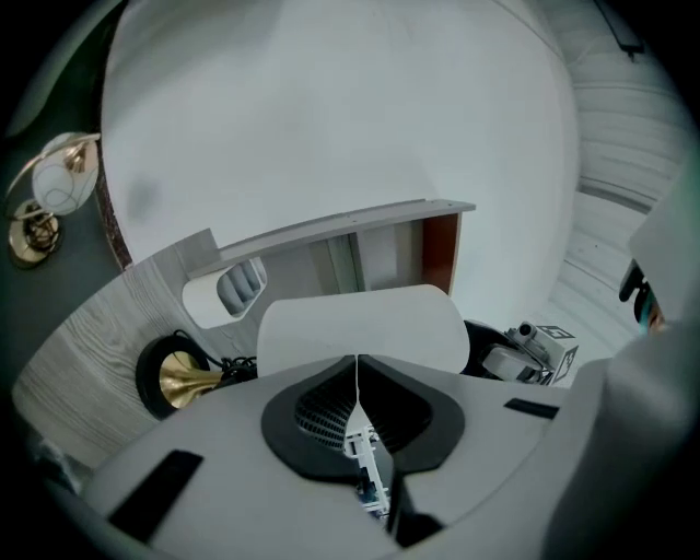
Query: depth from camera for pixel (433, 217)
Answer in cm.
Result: 37.3 cm
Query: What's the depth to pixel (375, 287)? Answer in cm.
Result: 48.8 cm
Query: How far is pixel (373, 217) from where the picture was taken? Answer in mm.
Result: 295 mm
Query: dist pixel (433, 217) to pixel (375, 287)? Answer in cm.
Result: 25.1 cm
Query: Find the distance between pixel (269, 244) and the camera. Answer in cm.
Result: 26.2 cm
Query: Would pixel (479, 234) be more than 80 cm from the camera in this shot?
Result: No
